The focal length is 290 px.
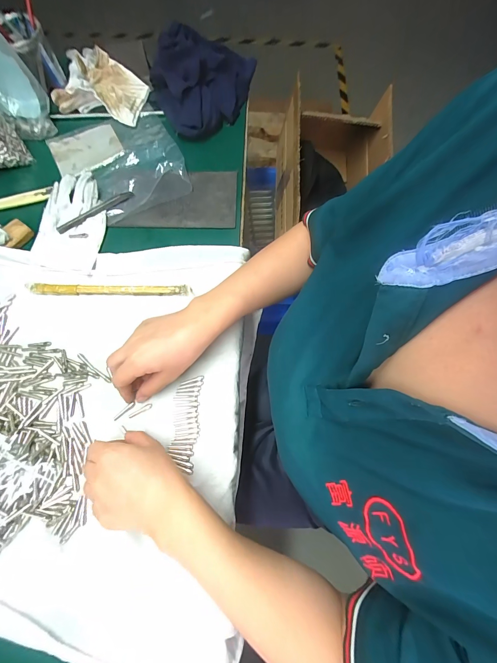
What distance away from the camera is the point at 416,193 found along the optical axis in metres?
0.200

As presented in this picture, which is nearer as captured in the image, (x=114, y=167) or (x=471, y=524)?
(x=471, y=524)

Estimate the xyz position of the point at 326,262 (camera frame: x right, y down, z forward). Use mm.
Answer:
(71, -62, 262)

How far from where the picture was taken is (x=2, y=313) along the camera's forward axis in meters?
0.391

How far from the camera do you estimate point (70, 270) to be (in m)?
0.412

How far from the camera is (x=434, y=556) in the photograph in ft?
0.542

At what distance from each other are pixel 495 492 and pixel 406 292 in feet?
0.370

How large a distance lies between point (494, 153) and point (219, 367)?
30.9 centimetres

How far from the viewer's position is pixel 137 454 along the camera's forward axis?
0.902ft

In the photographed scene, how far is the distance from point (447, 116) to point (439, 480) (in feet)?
0.753

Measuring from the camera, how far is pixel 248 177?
0.760 m

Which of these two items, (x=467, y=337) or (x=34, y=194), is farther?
(x=34, y=194)

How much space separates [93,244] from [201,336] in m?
0.240

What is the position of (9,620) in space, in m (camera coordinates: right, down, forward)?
(-0.231, 0.279, 0.279)

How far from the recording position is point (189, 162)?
0.476 m

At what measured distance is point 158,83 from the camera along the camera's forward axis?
0.501 metres

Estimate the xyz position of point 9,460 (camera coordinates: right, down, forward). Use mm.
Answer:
(-259, 140, 314)

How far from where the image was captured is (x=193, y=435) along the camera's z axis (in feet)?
1.116

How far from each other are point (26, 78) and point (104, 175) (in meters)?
0.199

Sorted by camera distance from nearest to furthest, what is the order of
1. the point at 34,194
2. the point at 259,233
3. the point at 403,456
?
the point at 403,456 < the point at 34,194 < the point at 259,233

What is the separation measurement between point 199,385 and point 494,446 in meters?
0.288

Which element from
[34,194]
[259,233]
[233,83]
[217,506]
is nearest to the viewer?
[217,506]

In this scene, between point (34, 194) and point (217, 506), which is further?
point (34, 194)
